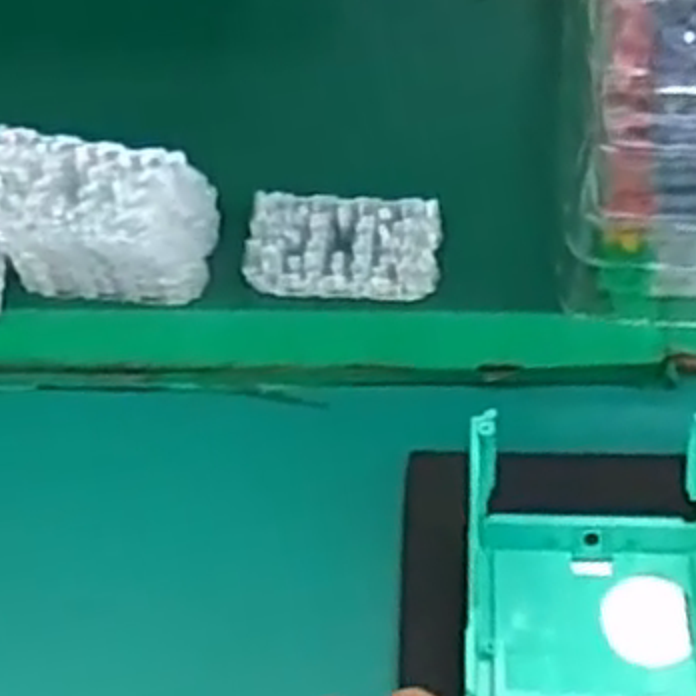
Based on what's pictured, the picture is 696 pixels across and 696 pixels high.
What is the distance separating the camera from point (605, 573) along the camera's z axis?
389 millimetres

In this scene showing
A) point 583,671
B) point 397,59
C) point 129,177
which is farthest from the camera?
point 397,59

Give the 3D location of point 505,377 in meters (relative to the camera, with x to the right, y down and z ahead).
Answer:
(0.053, 0.010, 0.424)

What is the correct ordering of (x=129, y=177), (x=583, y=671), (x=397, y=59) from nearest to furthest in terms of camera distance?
(x=583, y=671) → (x=129, y=177) → (x=397, y=59)

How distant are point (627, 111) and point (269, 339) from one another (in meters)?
0.150

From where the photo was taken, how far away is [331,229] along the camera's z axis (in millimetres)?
446

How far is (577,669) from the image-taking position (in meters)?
0.375

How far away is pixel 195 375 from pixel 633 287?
0.500 ft

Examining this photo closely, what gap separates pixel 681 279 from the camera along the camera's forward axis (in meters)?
0.427

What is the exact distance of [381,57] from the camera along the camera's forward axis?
0.520 metres

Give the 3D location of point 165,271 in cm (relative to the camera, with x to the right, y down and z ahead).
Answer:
(-6.2, -2.6, 43.7)

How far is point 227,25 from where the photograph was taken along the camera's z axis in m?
0.555

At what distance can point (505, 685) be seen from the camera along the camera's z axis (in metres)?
0.373

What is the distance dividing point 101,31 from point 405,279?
0.725 ft

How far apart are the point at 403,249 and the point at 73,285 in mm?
116

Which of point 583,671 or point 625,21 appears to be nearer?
point 583,671

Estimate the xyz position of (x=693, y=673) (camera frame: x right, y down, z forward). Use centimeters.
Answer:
(10.1, 9.6, 37.0)

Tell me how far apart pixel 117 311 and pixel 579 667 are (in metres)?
0.198

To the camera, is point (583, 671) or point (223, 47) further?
point (223, 47)

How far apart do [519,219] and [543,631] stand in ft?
0.478

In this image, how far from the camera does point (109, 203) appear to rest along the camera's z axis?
414 millimetres

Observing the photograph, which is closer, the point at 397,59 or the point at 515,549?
the point at 515,549

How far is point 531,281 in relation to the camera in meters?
0.436
